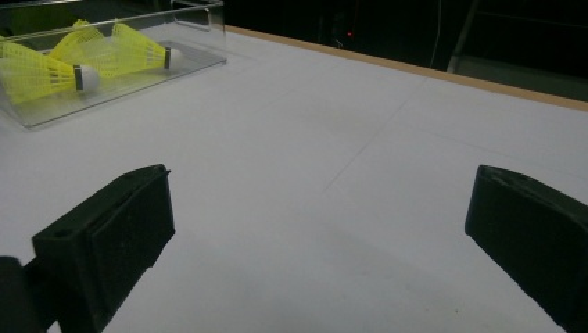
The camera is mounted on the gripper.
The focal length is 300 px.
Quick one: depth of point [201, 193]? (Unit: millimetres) Maybe 212 mm.
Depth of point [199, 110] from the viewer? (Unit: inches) Around 12.2 in.
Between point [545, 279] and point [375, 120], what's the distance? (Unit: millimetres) Approximately 246 mm.
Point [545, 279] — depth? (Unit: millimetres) Somewhere near 71 mm.
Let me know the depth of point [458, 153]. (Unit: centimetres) Approximately 26.3 cm.
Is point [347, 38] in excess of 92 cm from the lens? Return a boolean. True
